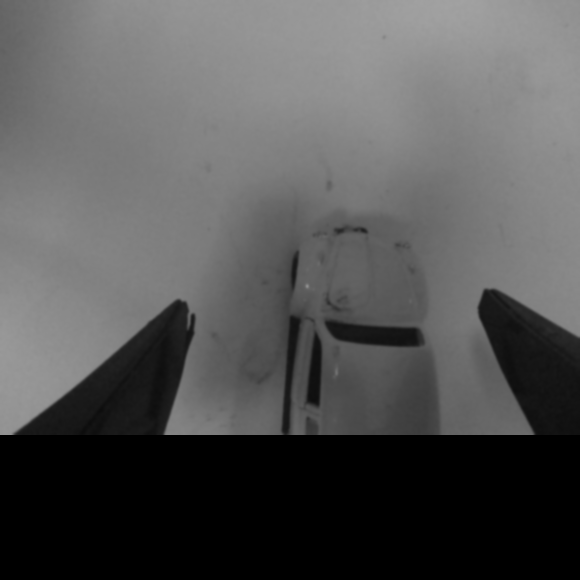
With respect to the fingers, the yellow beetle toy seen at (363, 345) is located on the right.
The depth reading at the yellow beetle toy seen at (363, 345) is nine centimetres.
